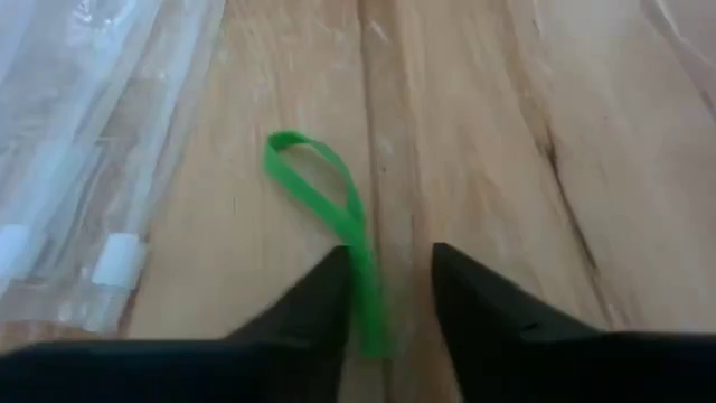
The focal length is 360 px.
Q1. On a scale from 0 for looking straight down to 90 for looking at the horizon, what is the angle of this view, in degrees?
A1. 24

